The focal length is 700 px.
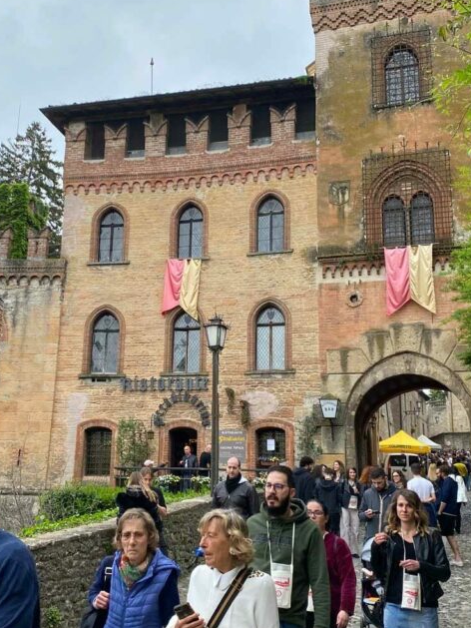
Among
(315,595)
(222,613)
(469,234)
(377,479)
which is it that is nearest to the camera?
(222,613)

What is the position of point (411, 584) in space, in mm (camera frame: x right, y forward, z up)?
(1321, 5394, -2039)

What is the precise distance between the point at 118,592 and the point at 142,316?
20262 millimetres

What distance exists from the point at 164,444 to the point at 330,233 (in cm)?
864

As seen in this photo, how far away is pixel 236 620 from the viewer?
334 cm

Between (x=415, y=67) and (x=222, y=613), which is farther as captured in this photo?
(x=415, y=67)

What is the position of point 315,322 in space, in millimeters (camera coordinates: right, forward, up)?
(2522, 22507, -284)

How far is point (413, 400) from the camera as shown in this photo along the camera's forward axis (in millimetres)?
53294

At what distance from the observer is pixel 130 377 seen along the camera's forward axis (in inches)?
921

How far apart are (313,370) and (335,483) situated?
10831mm

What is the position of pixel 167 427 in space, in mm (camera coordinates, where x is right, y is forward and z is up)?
(-2229, 22658, -3695)

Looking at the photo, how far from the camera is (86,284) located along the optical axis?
24.5 meters

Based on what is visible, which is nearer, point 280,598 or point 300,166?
point 280,598

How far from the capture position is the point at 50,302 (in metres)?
24.5

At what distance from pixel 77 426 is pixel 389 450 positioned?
1015 cm

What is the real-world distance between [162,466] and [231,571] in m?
17.6

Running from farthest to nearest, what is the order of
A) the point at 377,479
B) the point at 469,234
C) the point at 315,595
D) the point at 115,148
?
1. the point at 115,148
2. the point at 469,234
3. the point at 377,479
4. the point at 315,595

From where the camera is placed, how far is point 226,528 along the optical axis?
11.4 ft

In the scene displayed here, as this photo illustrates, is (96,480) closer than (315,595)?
No

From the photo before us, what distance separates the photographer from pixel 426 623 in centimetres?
541

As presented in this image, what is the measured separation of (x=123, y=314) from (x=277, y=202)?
6522 millimetres

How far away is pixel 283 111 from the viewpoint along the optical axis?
25032 millimetres

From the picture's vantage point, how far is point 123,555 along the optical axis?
155 inches
